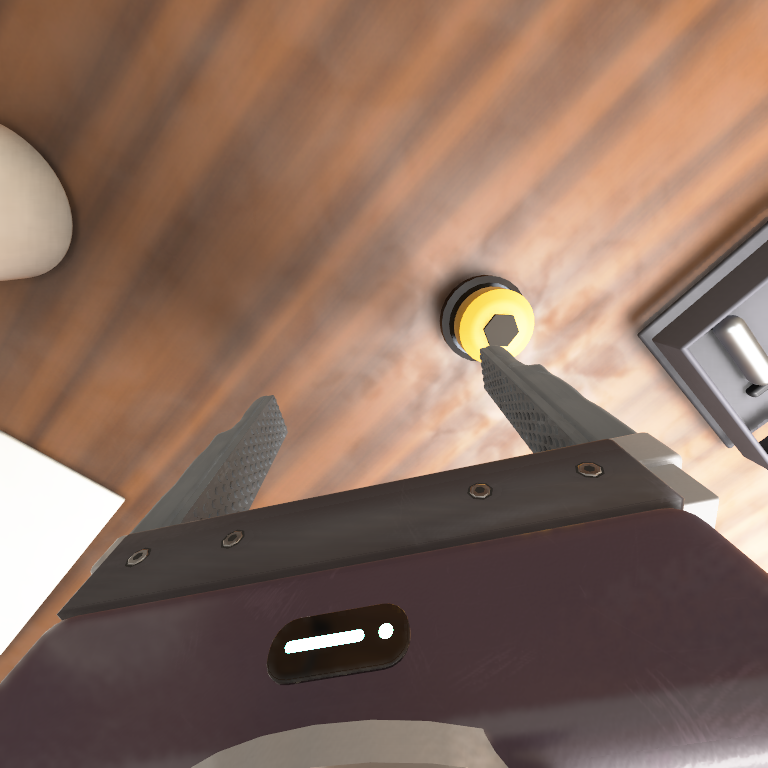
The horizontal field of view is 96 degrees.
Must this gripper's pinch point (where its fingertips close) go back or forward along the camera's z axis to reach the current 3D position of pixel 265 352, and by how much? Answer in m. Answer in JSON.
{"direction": "forward", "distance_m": 0.062}

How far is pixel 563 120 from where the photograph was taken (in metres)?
0.206

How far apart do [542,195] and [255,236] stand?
0.608ft

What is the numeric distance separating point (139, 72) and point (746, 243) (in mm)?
388

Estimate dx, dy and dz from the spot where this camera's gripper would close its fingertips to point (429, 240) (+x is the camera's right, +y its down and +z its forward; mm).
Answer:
(32, -99, 41)

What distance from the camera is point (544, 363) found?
0.263 metres

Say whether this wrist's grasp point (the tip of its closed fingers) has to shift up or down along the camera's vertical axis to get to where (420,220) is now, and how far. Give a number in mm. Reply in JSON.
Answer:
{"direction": "up", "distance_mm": 110}

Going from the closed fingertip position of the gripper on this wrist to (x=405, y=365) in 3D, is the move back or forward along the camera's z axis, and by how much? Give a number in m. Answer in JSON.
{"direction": "forward", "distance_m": 0.072}

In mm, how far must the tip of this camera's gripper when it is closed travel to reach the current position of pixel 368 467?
123

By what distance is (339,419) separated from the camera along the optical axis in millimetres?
271

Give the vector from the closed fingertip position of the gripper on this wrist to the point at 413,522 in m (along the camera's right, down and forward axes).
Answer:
(0.008, 0.021, -0.123)

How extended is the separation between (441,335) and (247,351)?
0.140 meters

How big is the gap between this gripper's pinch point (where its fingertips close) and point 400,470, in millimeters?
127

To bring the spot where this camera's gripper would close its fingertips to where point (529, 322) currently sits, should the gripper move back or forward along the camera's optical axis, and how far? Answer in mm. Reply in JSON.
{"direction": "forward", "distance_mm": 28}

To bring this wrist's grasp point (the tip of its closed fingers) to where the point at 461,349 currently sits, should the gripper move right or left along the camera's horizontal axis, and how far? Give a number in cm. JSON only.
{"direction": "right", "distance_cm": 5.8}

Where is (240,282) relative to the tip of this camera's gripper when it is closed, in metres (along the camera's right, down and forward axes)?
(-0.093, -0.072, 0.044)

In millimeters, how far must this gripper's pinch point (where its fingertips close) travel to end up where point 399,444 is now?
108

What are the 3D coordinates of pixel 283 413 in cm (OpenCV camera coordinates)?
(-7.8, 2.3, 26.6)

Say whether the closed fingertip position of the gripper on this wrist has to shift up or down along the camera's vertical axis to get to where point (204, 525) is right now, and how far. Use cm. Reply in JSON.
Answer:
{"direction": "down", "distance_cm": 2.7}

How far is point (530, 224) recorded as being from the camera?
0.226 metres
